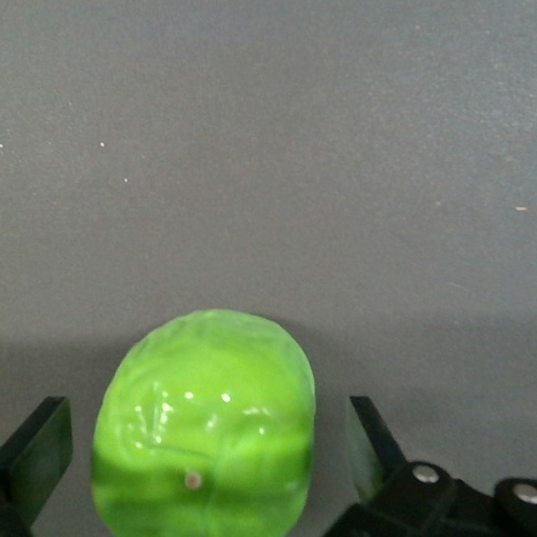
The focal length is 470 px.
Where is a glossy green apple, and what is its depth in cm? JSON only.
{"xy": [204, 445], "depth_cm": 11.8}
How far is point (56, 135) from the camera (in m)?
0.19
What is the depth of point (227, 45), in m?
0.19
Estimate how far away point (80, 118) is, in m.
0.19
